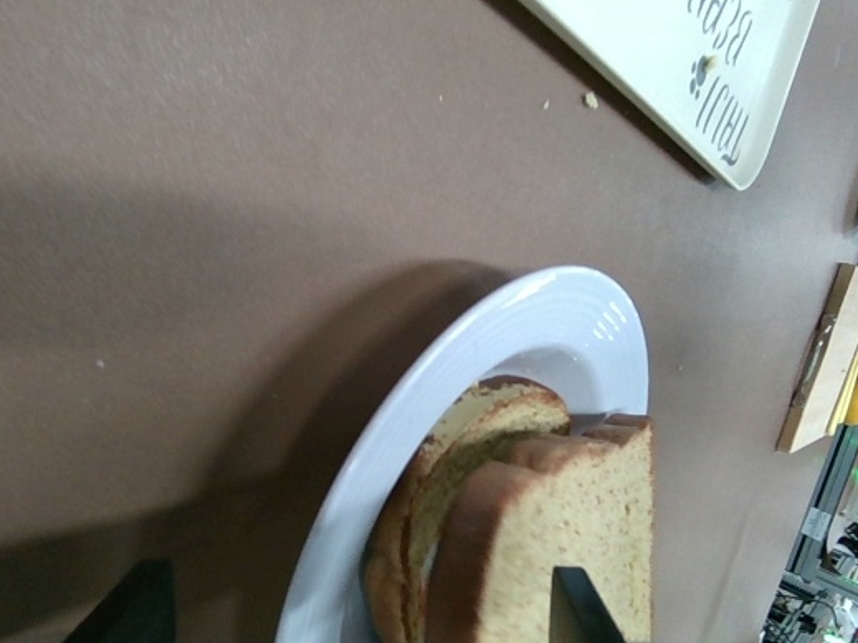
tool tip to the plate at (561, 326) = 11.9 cm.
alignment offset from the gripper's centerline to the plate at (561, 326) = Right: 6.6 cm and up: 6.8 cm.
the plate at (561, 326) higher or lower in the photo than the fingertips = Higher.
